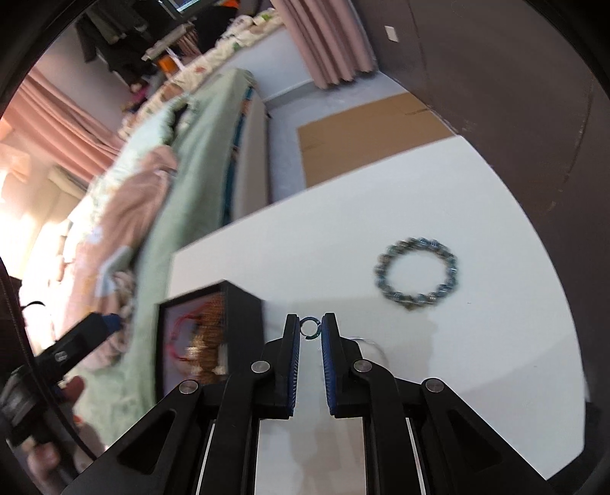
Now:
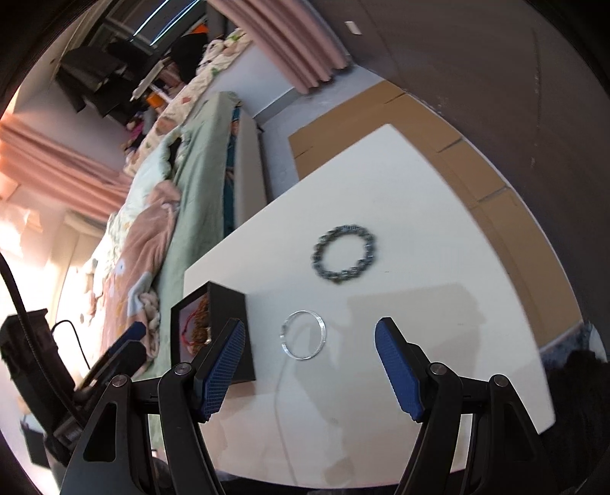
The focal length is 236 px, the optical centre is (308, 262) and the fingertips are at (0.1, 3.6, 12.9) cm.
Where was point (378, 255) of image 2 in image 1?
[460, 283]
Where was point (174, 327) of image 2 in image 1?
[161, 329]
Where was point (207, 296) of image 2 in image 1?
[221, 299]
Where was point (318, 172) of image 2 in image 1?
[369, 170]
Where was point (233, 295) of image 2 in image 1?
[250, 301]
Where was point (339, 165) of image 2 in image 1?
[399, 165]
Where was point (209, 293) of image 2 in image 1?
[226, 297]
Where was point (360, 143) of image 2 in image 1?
[423, 148]
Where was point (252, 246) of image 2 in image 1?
[276, 238]
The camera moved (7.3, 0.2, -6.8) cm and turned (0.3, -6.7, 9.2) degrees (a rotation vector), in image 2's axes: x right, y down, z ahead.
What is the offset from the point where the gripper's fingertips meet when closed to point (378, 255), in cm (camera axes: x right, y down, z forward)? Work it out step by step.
In image 1: (460, 283)
Lens distortion: too large to triangulate
Depth by eye ≈ 21.0 cm
Right of the camera ≈ 6.4 cm
Down from the camera ≈ -0.6 cm
Offset = (right, down, depth) - fingertips = (6.4, -0.6, 21.0) - (0.1, 3.6, 12.9) = (6.3, -4.2, 8.1) cm
Would the fingertips close on that exact spot? no
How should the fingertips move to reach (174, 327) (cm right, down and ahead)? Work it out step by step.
In image 1: (161, 329)
Lens distortion: too large to triangulate
Depth by eye ≈ 28.3 cm
Right of the camera ≈ -18.7 cm
Down from the camera ≈ 9.1 cm
Offset = (right, down, depth) - fingertips = (-18.7, 9.1, 28.3) - (0.1, 3.6, 12.9) = (-18.8, 5.5, 15.4) cm
Would the fingertips close on that exact spot? no
